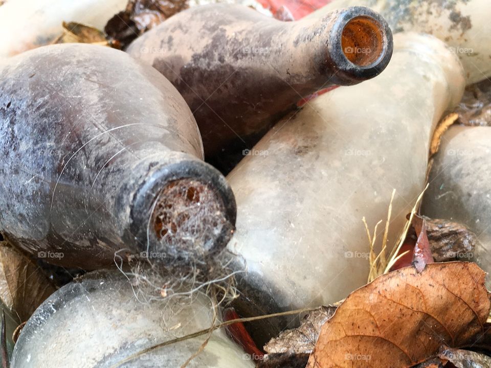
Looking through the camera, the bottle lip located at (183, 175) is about 0.21 meters away.
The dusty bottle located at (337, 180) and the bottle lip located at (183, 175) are 0.11 meters apart.
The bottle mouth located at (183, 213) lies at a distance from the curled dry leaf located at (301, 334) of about 0.08 meters.
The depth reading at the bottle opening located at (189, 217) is 0.22 meters.
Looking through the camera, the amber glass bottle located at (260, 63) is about 0.31 meters away.
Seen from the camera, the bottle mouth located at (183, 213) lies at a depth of 0.22 meters.
